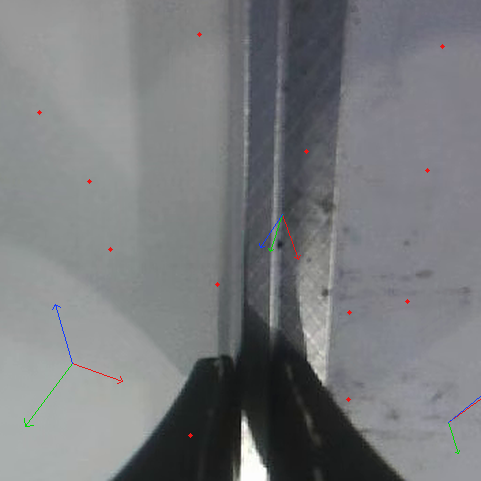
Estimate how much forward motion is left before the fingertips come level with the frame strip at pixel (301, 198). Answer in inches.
I'd say 0.4 inches.
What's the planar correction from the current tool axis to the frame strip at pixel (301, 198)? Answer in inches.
Adjust 0.3 inches to the right and 1.6 inches up.
